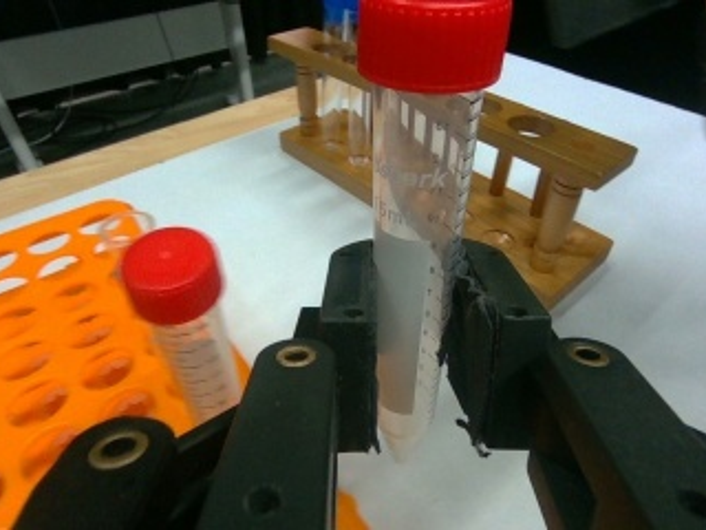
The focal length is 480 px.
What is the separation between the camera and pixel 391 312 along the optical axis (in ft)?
0.275

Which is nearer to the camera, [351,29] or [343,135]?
[351,29]

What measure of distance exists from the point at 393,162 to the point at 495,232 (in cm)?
22.6

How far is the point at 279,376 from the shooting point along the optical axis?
0.207 ft

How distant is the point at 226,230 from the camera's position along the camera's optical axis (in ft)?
1.011

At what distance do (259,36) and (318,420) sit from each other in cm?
246.9

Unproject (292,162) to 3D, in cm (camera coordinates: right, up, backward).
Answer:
(-4.6, 7.8, -36.9)

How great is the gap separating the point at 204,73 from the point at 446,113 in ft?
7.620

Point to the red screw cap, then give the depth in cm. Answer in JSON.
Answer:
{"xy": [435, 45], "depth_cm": 5.4}

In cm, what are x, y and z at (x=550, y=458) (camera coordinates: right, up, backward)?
(3.0, -2.9, -7.2)

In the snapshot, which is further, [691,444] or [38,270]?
[38,270]

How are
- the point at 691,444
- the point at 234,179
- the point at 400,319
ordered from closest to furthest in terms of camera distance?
the point at 691,444 < the point at 400,319 < the point at 234,179

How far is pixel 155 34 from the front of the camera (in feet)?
5.064

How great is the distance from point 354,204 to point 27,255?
186mm

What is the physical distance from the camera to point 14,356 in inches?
6.96

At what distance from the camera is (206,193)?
0.340 meters

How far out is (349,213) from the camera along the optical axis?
319mm

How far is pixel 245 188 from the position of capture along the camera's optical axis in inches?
13.47
